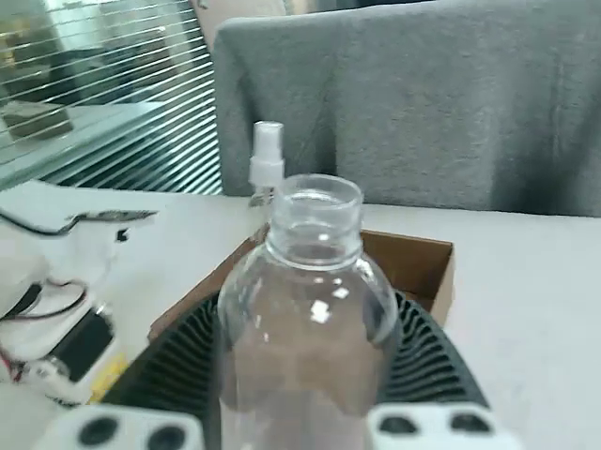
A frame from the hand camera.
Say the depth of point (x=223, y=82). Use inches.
~20.5 inches
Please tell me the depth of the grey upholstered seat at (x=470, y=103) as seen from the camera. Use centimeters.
~41.3 centimeters
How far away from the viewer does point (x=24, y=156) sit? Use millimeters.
~781 millimeters
